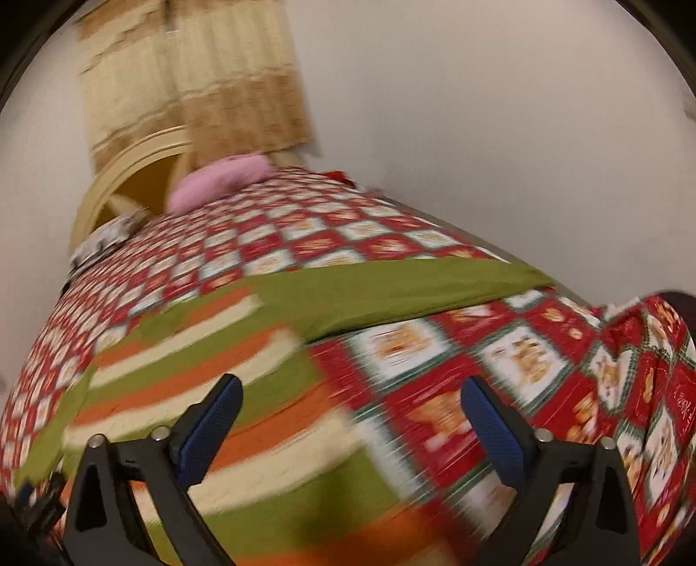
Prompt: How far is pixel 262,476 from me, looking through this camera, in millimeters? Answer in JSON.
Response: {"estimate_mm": 167}

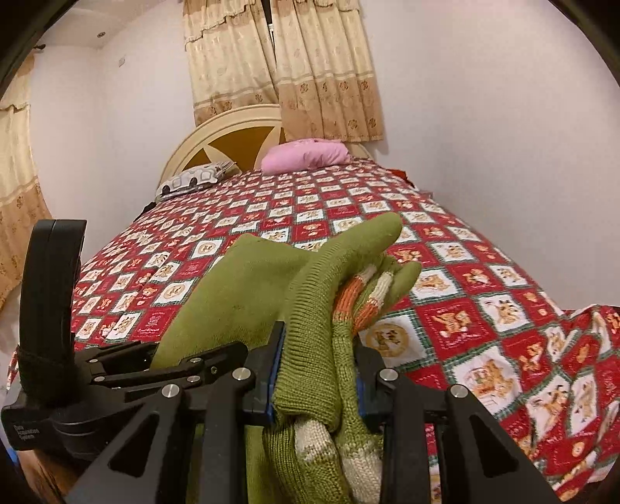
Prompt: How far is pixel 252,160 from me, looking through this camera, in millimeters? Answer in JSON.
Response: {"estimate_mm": 1720}

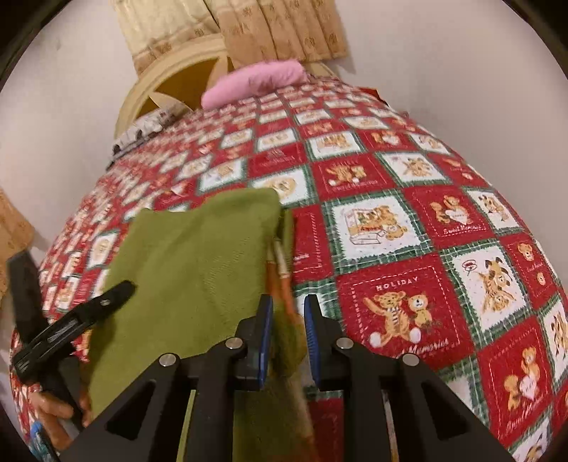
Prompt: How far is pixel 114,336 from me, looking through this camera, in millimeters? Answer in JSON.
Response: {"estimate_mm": 131}

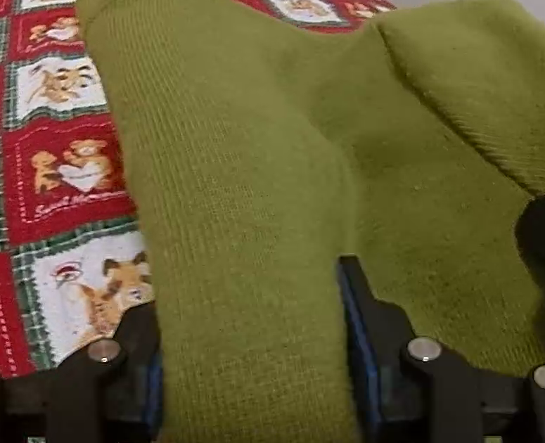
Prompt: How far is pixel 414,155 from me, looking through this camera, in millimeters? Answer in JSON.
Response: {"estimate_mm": 141}

